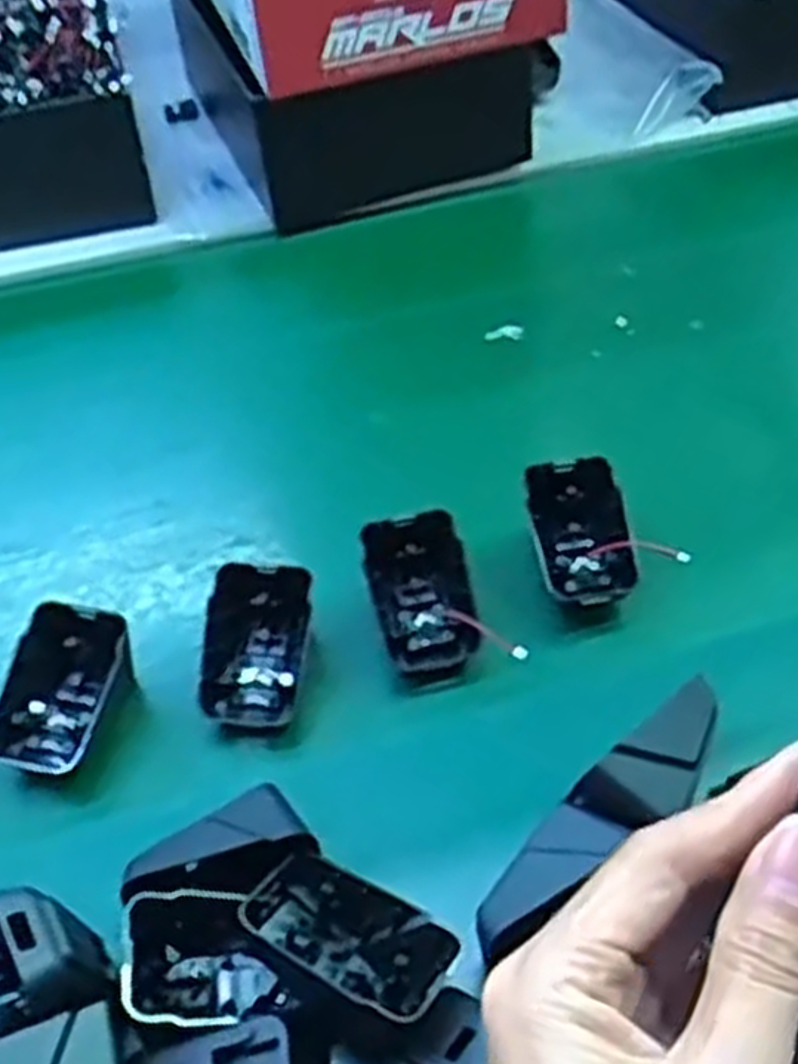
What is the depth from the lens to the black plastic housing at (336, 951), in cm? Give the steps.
Edge pixels: (253, 891), (439, 993)
Real span parallel to the image plane ≈ 7.3 cm
Span in the image = √((439 - 253)² + (993 - 891)²) = 212 px
Focal length ≈ 1180 px
Depth = focal length · real span / span in the image = 1180 · 7.3 / 212 = 40.6 cm
